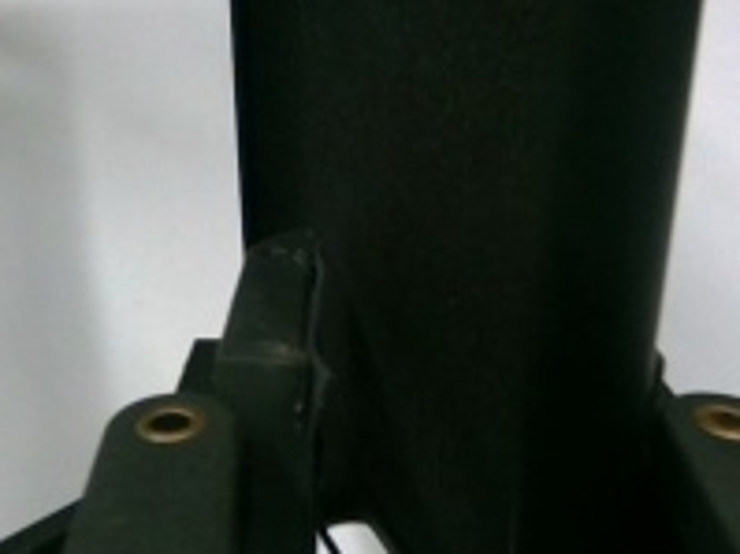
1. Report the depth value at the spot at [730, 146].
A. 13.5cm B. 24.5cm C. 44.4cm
B
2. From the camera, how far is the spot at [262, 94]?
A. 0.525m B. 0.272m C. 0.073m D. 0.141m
D
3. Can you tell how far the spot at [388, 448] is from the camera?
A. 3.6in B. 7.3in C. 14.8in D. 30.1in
A
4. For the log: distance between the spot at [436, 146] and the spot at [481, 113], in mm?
9mm
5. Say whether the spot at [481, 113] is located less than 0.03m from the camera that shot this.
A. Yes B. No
B
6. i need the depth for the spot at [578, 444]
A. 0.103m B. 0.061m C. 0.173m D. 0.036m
B
